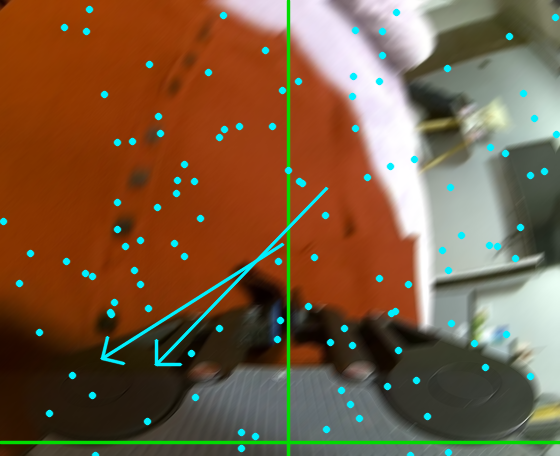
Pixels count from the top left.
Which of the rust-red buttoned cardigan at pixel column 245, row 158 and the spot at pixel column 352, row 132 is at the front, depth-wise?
The rust-red buttoned cardigan at pixel column 245, row 158
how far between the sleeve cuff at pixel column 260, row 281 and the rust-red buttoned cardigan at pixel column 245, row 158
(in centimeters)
7.5 cm
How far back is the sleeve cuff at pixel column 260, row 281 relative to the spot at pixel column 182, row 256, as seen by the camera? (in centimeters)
2.6 cm
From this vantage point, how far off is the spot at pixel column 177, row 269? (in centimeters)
11.4 cm
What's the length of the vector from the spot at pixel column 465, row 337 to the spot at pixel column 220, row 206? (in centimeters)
153.3 cm
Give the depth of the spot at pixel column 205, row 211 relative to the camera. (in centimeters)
13.2 cm
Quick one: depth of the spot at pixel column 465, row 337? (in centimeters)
108.8 cm
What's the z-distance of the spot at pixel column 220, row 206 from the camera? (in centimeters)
13.9 cm
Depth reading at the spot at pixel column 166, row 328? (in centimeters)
8.2 cm
